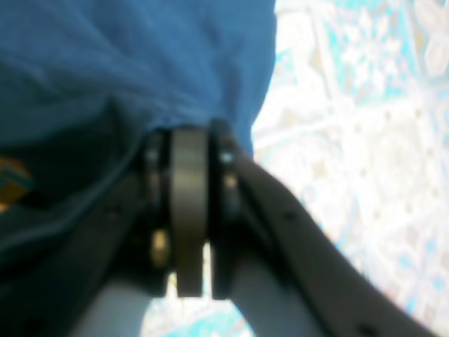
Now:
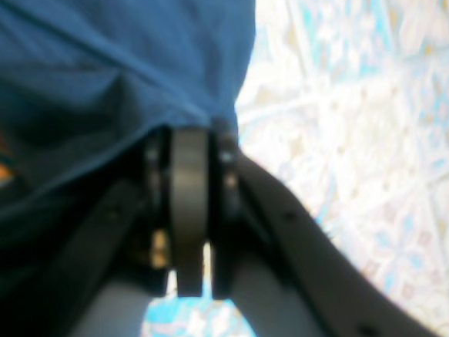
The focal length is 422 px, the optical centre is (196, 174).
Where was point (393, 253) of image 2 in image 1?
[415, 275]
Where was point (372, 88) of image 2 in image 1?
[396, 110]
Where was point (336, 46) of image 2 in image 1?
[361, 69]
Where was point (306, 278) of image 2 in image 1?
on the gripper
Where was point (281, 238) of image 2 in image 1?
on the gripper
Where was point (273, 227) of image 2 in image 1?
on the gripper
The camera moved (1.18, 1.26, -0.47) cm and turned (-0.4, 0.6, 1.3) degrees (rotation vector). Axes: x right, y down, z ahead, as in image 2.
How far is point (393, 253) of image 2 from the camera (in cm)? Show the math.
Match in image 1: (415, 275)
Lens distortion: small
With the camera's turn undone = (415, 275) rotated by (0.4, -0.6, -1.3) degrees = (411, 266)
Shift in x = 411 - 393 = 18 px
Pixels from centre = 411 - 196 = 215 px
Depth = (focal length × move right - pixels from centre × move ahead) / shift = (422 × 1.18 - 215 × (-0.47)) / 18 = (497.96 - (-101.05)) / 18 = 599.01 / 18 = 33.3 cm
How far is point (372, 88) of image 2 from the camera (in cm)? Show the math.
Match in image 1: (396, 110)
Lens distortion: small
With the camera's turn undone = (396, 110) rotated by (0.4, -0.6, -1.3) degrees = (389, 103)
Shift in x = 389 - 372 = 17 px
Pixels from centre = 389 - 196 = 193 px
Depth = (focal length × move right - pixels from centre × move ahead) / shift = (422 × 1.18 - 193 × (-0.47)) / 17 = (497.96 - (-90.71)) / 17 = 588.67 / 17 = 34.6 cm
